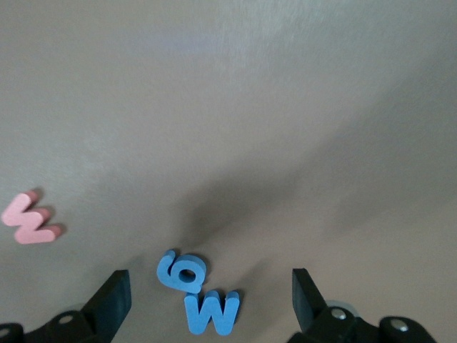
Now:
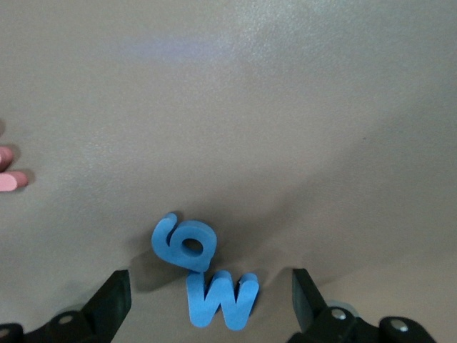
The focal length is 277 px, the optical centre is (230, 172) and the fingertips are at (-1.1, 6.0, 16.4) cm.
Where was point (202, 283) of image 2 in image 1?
[196, 301]
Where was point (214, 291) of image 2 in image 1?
[206, 307]
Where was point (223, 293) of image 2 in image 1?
[213, 308]
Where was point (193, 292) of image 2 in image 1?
[190, 308]
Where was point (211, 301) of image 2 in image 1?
[203, 314]
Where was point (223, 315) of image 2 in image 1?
[214, 325]
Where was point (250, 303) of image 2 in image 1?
[234, 314]
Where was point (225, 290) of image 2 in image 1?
[214, 306]
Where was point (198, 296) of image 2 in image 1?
[194, 311]
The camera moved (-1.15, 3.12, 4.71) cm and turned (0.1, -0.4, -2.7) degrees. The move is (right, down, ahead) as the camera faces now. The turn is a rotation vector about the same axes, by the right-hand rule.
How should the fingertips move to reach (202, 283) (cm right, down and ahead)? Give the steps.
Match in image 1: (196, 301)
Lens distortion: small
Corrected for the turn = (196, 301) rotated by (-0.1, 0.4, 2.7) degrees = (192, 300)
Disparity in y = 300 - 283 = 17 px
Pixels from centre = 300 - 172 = 128 px
Depth = (focal length × move down - pixels from centre × move ahead) / disparity = (277 × 3.12 - 128 × 4.71) / 17 = (864.24 - 602.88) / 17 = 261.36 / 17 = 15.4 cm
Right of the camera = (x - centre x) × depth / focal length = (202 - 230) × 15.4 / 277 = -1.6 cm
Down from the camera = (y - centre y) × depth / focal length = (283 - 172) × 15.4 / 277 = 6.2 cm
From the fingertips = (right, down, depth) - fingertips = (-1.6, 6.2, 15.4) - (-1.1, 6.0, 16.4) = (-0.5, 0.2, -1.0) cm
Between the fingers? yes
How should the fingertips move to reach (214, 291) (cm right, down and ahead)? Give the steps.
Match in image 1: (206, 307)
Lens distortion: small
Corrected for the turn = (206, 307) rotated by (-0.1, 0.4, 2.7) degrees = (202, 306)
Disparity in y = 306 - 291 = 15 px
Pixels from centre = 306 - 172 = 134 px
Depth = (focal length × move down - pixels from centre × move ahead) / disparity = (277 × 3.12 - 134 × 4.71) / 15 = (864.24 - 631.14) / 15 = 233.1 / 15 = 15.5 cm
Right of the camera = (x - centre x) × depth / focal length = (214 - 230) × 15.5 / 277 = -0.9 cm
Down from the camera = (y - centre y) × depth / focal length = (291 - 172) × 15.5 / 277 = 6.7 cm
From the fingertips = (right, down, depth) - fingertips = (-0.9, 6.7, 15.5) - (-1.1, 6.0, 16.4) = (0.2, 0.7, -0.9) cm
Between the fingers? yes
